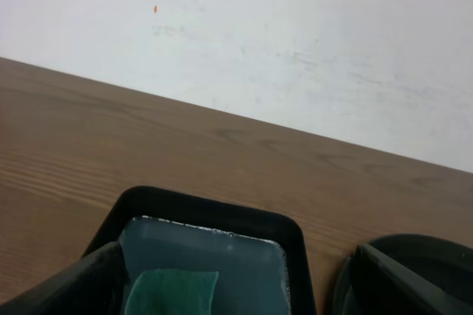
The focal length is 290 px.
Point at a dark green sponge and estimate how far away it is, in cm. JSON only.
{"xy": [171, 292], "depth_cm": 22.1}
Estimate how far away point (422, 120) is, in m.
0.584
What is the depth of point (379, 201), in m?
0.456
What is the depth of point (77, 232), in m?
0.282
